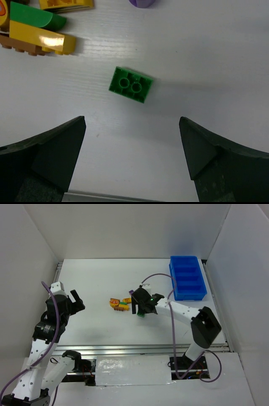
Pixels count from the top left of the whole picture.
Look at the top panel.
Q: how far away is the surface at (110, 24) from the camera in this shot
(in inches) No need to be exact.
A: about 8 inches
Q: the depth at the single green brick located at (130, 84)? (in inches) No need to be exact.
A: about 8 inches
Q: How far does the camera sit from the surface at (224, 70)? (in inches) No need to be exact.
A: about 8 inches
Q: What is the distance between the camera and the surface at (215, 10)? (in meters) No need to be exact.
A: about 0.19 meters
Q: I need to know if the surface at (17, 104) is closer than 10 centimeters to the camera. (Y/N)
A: N
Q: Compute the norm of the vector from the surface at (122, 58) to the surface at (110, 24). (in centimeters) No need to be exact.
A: about 4 centimeters
